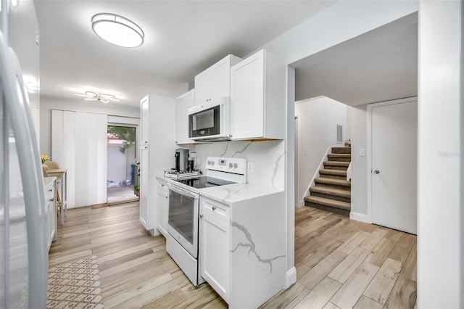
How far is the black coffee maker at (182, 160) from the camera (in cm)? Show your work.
Edge pixels: (182, 148), (180, 172)
Physical size ≈ 37.2 cm
Size in the image = √((182 - 180)² + (172 - 148)²) = 24 px
Focal length ≈ 190 px
Depth = focal length · physical size / size in the image = 190 · 37.2 / 24 = 294.5 cm
